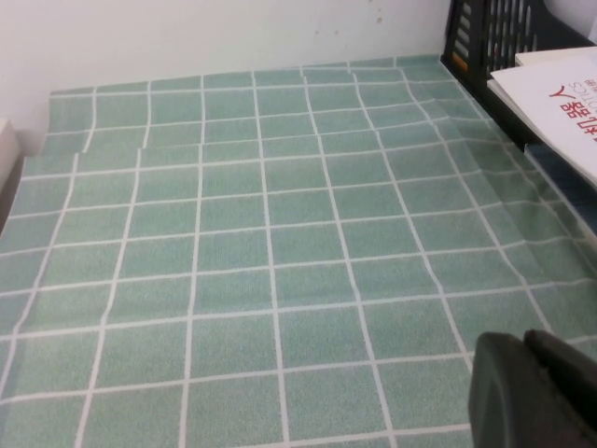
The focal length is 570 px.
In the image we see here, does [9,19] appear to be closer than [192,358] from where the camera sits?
No

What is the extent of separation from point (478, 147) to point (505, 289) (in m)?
0.17

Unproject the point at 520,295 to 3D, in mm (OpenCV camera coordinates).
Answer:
(133, 40, 348)

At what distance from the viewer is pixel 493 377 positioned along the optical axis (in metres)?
0.10

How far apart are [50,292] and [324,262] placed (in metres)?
0.18

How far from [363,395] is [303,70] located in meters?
0.41

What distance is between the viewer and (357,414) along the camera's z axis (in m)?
0.29

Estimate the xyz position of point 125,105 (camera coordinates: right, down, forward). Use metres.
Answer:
(-0.172, -0.123, 0.561)

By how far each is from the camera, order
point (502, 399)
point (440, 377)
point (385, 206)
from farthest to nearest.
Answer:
point (385, 206), point (440, 377), point (502, 399)

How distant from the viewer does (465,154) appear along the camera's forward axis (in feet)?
1.55

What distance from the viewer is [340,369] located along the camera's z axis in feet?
1.02

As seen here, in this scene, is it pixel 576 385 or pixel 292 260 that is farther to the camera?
pixel 292 260

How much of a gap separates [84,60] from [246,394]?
0.42 m

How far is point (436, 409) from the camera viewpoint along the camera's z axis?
28.9cm

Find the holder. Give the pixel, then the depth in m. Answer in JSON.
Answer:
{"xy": [494, 28], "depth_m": 0.504}

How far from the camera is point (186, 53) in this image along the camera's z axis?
22.98 inches

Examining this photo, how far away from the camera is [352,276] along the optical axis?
36.6 centimetres

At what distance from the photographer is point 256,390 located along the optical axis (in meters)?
0.30
